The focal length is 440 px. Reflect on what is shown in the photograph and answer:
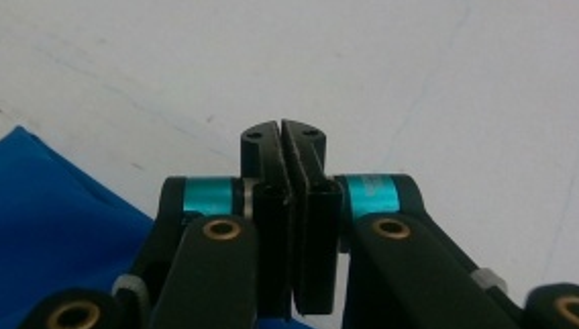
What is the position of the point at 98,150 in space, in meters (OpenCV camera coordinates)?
(-0.084, -0.006, 0.185)

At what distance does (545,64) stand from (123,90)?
0.686ft

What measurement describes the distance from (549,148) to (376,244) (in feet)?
0.563

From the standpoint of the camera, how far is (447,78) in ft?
0.744

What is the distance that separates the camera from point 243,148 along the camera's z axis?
0.113 meters

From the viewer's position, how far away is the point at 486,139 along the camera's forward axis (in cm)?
20.9

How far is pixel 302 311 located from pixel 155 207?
0.328ft

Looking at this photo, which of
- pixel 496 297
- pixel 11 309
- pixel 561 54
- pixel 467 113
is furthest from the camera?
pixel 561 54

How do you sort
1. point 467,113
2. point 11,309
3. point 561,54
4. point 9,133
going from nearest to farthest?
1. point 11,309
2. point 9,133
3. point 467,113
4. point 561,54

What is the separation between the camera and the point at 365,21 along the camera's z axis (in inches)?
9.56

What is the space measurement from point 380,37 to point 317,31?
3.3 centimetres

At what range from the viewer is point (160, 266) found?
0.250 feet

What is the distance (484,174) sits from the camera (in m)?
0.200

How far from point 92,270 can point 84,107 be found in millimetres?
81

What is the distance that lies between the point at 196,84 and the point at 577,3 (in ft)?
0.710

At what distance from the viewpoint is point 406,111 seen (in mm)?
214

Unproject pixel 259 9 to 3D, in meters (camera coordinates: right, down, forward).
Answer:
(-0.017, -0.084, 0.240)

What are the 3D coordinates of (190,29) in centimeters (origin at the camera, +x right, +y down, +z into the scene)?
(-5.2, -7.1, 22.8)

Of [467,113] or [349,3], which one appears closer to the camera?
[467,113]

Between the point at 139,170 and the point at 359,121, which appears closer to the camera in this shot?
the point at 139,170

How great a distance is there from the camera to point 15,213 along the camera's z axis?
16.1 cm

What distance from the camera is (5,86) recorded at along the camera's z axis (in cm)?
19.8

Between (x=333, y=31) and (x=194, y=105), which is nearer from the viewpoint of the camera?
(x=194, y=105)
